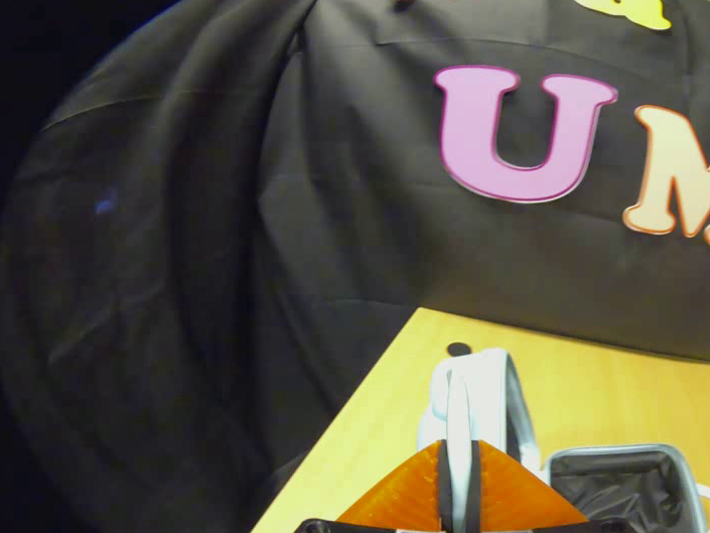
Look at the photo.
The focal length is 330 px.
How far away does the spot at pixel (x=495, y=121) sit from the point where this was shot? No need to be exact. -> 501 mm
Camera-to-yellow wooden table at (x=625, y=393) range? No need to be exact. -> 405 mm
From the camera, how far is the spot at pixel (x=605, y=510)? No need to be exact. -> 197 mm
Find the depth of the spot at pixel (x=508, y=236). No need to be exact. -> 581 mm
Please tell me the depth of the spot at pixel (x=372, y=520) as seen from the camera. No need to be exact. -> 68 mm
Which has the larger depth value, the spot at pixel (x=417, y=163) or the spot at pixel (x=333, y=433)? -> The spot at pixel (x=417, y=163)
